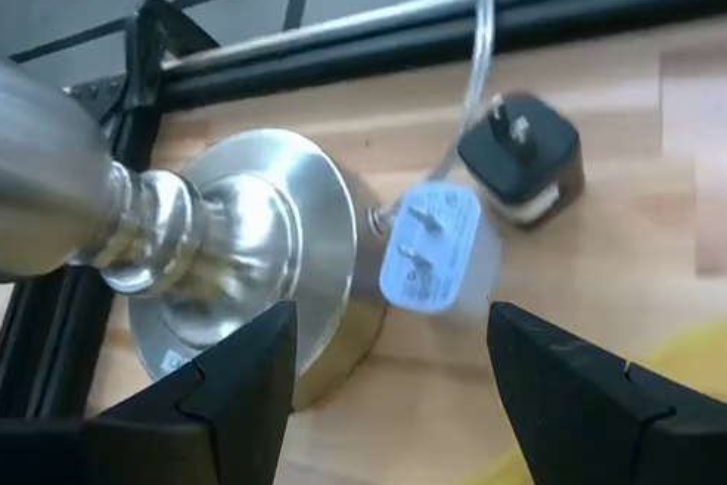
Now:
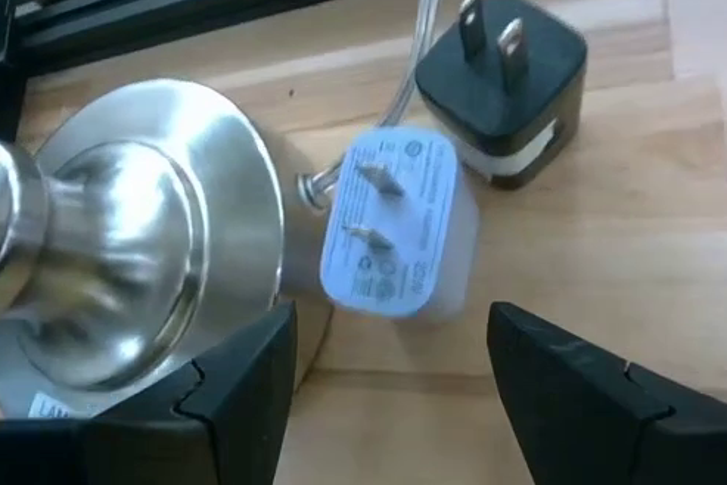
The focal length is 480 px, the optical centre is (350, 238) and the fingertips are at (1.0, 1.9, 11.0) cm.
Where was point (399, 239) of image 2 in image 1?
[436, 260]
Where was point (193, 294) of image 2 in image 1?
[287, 289]
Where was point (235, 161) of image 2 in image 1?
[323, 196]
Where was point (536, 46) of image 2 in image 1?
[542, 134]
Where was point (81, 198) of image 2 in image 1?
[223, 214]
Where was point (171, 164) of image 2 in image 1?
[278, 193]
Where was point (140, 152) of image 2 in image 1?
[255, 182]
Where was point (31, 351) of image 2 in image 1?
[169, 320]
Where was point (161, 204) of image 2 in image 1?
[271, 222]
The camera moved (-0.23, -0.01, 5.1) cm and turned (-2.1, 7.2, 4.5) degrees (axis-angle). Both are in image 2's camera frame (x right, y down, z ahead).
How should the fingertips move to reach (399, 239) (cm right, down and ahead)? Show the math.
Match in image 1: (436, 260)
Lens distortion: small
Corrected for the turn = (436, 260) rotated by (2.1, -7.2, -4.5) degrees = (376, 238)
Disparity in x = 376 − 399 = -23 px
Pixels from centre = 376 − 350 = 26 px
Depth = (focal length × move right − pixels from centre × move ahead) / disparity = (480 × (-0.23) − 26 × 5.1) / (-23) = (-110.4 − 132.6) / (-23) = -243 / (-23) = 10.6 cm
Right of the camera = (x − centre x) × depth / focal length = (399 − 350) × 10.6 / 480 = 1.1 cm
Down from the camera = (y − centre y) × depth / focal length = (239 − 238) × 10.6 / 480 = 0.0 cm
Offset = (right, down, depth) − fingertips = (1.1, 0.0, 10.6) − (1.0, 1.9, 11.0) = (0.1, -1.9, -0.4) cm
Between the fingers? no
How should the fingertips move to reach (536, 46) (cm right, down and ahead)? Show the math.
Match in image 1: (542, 134)
Lens distortion: small
Corrected for the turn = (542, 134) rotated by (2.1, -7.2, -4.5) degrees = (467, 108)
Disparity in x = 467 − 536 = -69 px
Pixels from centre = 467 − 350 = 117 px
Depth = (focal length × move right − pixels from centre × move ahead) / disparity = (480 × (-0.23) − 117 × 5.1) / (-69) = (-110.4 − 596.7) / (-69) = -707.1 / (-69) = 10.2 cm
Right of the camera = (x − centre x) × depth / focal length = (536 − 350) × 10.2 / 480 = 4.0 cm
Down from the camera = (y − centre y) × depth / focal length = (46 − 238) × 10.2 / 480 = -4.1 cm
Offset = (right, down, depth) − fingertips = (4.0, -4.1, 10.2) − (1.0, 1.9, 11.0) = (3.0, -6.0, -0.8) cm
Between the fingers? no
